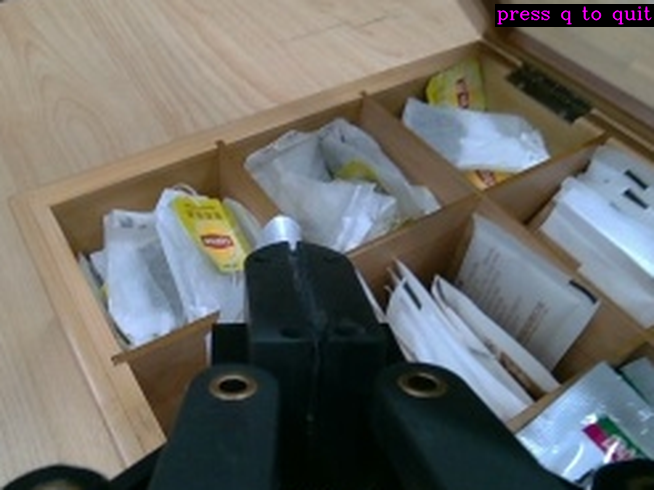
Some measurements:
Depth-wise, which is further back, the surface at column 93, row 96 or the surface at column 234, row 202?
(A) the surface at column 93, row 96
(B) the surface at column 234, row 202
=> (A)
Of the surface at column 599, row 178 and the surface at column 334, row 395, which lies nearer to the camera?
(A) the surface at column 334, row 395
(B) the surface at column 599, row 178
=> (A)
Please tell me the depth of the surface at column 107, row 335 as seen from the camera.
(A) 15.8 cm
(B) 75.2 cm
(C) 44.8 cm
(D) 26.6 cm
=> (A)
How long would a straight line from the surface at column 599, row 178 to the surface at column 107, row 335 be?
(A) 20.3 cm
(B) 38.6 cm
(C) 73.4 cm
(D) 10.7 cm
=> (A)
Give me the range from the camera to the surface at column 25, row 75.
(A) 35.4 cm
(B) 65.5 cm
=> (A)
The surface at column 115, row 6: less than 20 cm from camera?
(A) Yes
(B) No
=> (B)
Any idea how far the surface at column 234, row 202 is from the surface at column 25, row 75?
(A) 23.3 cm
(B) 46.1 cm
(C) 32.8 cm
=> (A)
